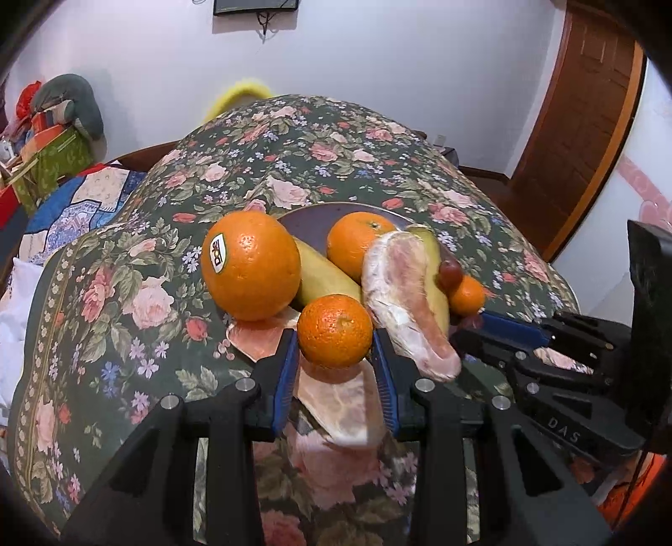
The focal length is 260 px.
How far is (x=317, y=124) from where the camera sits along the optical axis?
1.483ft

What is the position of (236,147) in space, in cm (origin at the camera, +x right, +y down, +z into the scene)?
(-18.3, -22.3, 40.5)

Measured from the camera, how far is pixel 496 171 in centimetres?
187.6

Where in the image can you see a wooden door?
(584, 126)

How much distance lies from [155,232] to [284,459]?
0.239 m

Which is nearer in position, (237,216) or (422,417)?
(422,417)

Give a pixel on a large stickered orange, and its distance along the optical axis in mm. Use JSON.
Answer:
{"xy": [251, 264], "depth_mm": 127}

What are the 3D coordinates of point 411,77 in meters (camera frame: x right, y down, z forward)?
(0.436, -1.138, 1.155)

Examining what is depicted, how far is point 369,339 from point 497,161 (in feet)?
7.829

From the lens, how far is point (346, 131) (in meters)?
0.461

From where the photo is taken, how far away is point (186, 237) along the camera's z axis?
0.220 m

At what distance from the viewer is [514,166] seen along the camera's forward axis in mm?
1743

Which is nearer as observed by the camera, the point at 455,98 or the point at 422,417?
the point at 422,417

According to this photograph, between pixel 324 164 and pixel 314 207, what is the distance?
6.05 inches

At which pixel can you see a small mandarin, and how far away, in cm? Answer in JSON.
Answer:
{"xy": [335, 331], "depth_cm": 10.9}

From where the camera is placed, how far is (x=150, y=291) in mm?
166

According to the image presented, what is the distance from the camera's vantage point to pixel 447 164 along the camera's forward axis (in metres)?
0.504

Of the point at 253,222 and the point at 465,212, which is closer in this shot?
the point at 253,222

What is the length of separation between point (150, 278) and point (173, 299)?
31 mm

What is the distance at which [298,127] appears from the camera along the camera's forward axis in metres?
0.437
